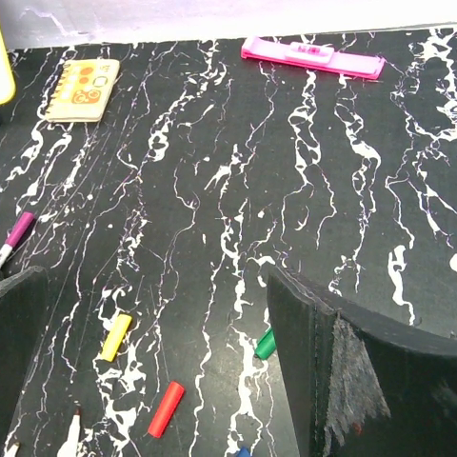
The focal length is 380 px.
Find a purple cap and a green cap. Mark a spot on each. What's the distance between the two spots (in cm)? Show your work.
Purple cap: pixel (27, 218), depth ≈ 41.4 cm
Green cap: pixel (266, 347), depth ≈ 29.7 cm
Offset in the image plane ≈ 25.9 cm
Depth offset = 41.4 − 29.7 = 11.7 cm
Total distance = √(offset in the image plane² + depth offset²) = √(25.9² + 11.7²) = 28.4 cm
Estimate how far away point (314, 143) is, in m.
0.38
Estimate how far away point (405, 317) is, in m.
0.29
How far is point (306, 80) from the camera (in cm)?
42.2
